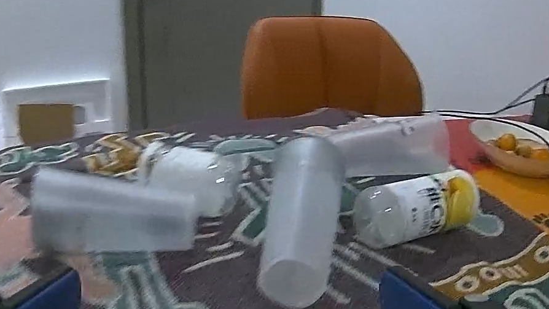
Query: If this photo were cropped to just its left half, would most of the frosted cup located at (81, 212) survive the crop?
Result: yes
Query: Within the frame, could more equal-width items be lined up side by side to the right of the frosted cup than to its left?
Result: yes
